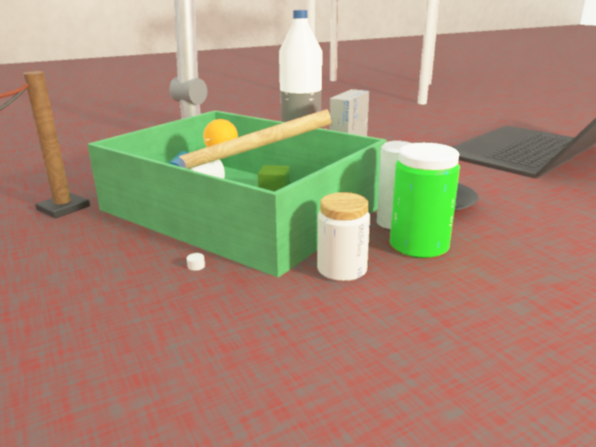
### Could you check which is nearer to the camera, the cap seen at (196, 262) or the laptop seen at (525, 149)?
The cap is the nearer one.

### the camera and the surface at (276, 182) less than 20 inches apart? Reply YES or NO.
NO

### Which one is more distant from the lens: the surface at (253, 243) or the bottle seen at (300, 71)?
The bottle seen at (300, 71) is the more distant one.

